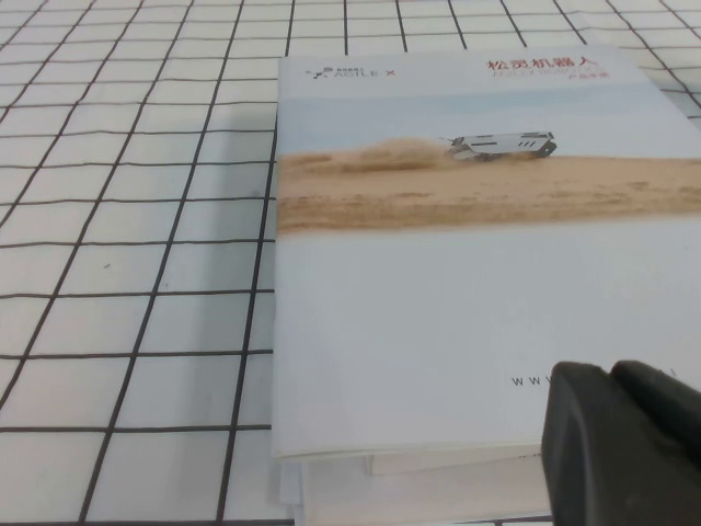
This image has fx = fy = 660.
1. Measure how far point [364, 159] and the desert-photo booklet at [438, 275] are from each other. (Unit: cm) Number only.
9.1
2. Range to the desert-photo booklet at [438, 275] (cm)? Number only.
25.7
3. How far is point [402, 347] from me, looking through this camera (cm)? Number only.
23.0
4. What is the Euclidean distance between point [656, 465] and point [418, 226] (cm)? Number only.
20.6
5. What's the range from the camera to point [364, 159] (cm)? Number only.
32.4
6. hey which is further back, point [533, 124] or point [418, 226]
point [533, 124]
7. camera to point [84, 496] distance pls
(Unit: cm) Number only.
24.7
